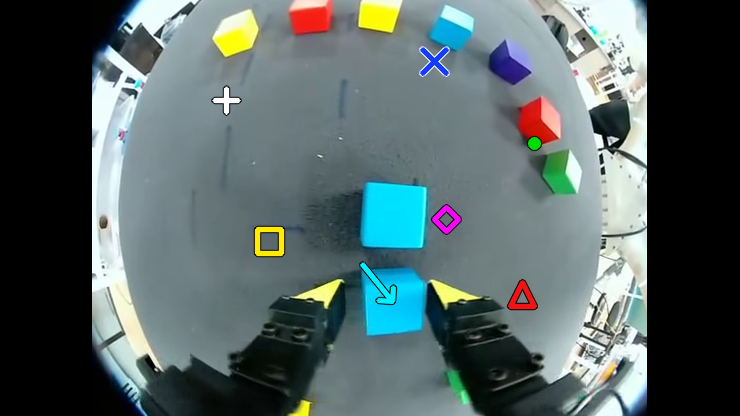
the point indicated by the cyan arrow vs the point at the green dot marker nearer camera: point indicated by the cyan arrow
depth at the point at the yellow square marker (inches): 5
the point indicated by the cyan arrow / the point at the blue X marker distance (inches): 7
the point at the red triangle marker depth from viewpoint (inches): 5
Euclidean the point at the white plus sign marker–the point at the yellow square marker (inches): 5
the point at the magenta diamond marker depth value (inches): 5
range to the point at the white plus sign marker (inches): 5
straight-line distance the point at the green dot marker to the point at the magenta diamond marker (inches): 5
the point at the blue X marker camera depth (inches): 5
